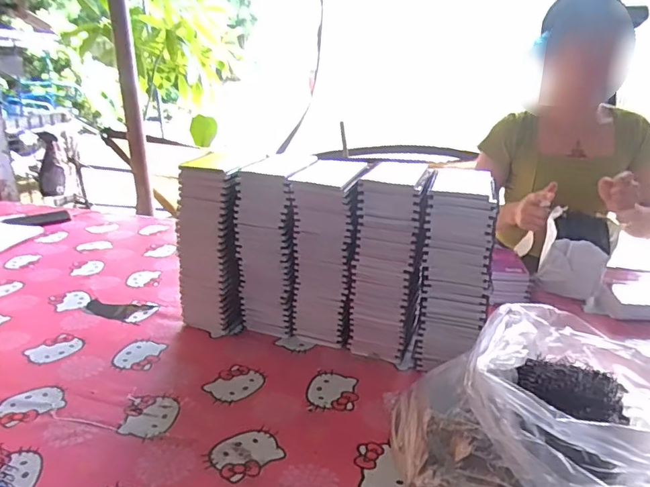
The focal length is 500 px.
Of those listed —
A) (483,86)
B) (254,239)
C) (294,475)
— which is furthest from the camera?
(483,86)

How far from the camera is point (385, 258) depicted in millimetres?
739

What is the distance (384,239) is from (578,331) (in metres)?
0.28

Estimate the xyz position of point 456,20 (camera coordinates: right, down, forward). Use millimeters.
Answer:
(462, -786, 1745)

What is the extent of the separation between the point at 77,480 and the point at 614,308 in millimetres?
932

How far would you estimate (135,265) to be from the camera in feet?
3.66

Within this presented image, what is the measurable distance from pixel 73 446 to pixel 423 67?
1.62 metres

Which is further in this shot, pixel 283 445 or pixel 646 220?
pixel 646 220

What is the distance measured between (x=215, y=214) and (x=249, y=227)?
0.189 feet

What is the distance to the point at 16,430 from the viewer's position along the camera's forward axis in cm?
64.8

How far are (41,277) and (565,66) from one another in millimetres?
1296

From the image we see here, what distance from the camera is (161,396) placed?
0.70m

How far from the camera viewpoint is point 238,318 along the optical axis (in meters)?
0.86

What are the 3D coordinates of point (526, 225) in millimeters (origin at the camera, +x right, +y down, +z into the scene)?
(452, -40, 1110)

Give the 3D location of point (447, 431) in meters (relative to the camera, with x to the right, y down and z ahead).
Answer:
(0.125, 0.192, 0.505)

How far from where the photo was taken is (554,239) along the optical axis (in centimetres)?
97.4

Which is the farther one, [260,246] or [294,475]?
[260,246]

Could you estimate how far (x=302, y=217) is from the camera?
0.74 meters

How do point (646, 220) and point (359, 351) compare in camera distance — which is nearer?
point (359, 351)

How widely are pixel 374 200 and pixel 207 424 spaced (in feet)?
1.24

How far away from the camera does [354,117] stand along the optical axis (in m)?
1.78

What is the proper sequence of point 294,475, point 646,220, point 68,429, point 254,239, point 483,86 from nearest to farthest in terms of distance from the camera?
point 294,475
point 68,429
point 254,239
point 646,220
point 483,86

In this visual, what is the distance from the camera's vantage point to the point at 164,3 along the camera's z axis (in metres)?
2.27
